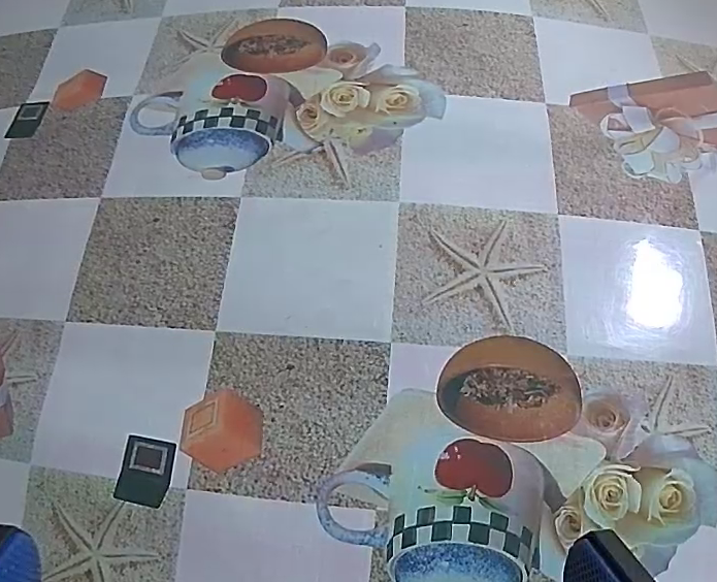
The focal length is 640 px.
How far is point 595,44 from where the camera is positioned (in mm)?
296

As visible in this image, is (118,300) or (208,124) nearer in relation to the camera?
(118,300)

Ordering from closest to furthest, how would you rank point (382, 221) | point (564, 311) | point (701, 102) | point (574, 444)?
point (574, 444)
point (564, 311)
point (382, 221)
point (701, 102)

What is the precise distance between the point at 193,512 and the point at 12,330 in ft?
0.378

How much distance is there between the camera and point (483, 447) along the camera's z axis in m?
0.213

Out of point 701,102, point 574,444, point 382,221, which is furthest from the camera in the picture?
point 701,102

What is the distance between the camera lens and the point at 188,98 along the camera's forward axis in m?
0.290

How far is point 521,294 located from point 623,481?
3.16 inches

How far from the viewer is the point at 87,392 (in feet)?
0.747

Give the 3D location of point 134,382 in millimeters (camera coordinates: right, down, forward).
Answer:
(-85, 34, 229)

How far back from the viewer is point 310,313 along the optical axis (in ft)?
0.785

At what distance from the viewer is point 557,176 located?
0.262 m

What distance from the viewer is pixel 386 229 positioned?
10.00 inches

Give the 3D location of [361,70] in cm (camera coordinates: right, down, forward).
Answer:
(0.3, -10.6, 29.4)

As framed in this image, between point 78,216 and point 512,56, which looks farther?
point 512,56

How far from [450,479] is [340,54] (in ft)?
0.676

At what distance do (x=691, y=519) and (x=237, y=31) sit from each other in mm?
305

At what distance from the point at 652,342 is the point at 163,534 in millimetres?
196

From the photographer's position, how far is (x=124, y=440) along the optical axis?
21.8 centimetres

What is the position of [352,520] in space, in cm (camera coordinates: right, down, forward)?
(-0.1, 7.7, 20.3)

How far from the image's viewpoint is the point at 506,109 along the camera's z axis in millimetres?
278

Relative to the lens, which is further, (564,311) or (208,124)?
(208,124)

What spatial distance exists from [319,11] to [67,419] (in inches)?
9.24
